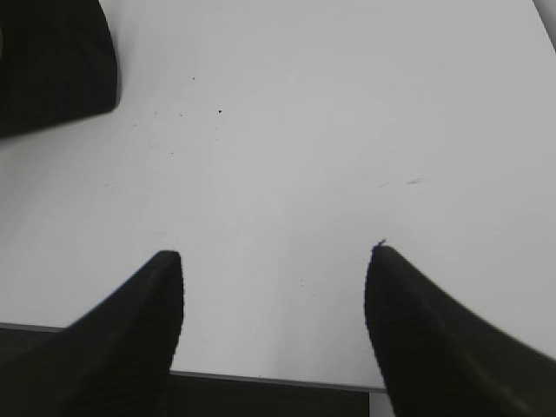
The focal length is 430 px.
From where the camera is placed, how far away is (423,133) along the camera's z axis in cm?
41.8

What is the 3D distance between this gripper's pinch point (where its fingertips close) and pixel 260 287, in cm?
23.4

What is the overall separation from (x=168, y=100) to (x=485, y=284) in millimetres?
355

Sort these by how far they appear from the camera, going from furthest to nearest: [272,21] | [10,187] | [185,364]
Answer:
[272,21], [10,187], [185,364]

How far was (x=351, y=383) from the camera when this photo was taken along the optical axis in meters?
0.31

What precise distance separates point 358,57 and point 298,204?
19.8cm

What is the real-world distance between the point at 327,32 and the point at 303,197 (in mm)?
226

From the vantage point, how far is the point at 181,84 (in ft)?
1.56

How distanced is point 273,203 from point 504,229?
0.648ft

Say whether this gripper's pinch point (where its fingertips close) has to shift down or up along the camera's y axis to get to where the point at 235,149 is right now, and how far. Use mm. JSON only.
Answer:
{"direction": "up", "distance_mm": 68}

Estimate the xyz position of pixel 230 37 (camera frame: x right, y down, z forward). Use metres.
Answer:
(-0.059, -0.185, 0.510)

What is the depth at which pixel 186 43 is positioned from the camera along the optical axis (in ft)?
1.68

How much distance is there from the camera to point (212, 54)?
19.60 inches

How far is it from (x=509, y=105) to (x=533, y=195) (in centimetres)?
10.3

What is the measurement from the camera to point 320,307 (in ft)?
1.11

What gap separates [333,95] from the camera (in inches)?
17.79

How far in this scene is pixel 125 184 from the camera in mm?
412

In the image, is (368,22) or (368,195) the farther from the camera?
(368,22)

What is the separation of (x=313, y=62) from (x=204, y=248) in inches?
9.61

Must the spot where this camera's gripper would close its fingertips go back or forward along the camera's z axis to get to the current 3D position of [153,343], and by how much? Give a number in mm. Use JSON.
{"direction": "back", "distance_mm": 26}

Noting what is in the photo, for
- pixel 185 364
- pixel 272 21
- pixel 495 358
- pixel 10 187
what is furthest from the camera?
pixel 272 21

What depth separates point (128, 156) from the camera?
429 millimetres

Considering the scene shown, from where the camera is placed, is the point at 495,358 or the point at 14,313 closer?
the point at 495,358

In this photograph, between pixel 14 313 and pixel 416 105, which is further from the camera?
pixel 416 105

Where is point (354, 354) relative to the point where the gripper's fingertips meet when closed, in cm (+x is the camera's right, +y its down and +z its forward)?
(5.7, 9.4, 19.7)

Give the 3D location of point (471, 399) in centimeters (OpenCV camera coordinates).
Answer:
(2.8, 3.0, 6.3)

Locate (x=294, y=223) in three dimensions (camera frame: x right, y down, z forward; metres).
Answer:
(0.013, 0.027, 0.377)
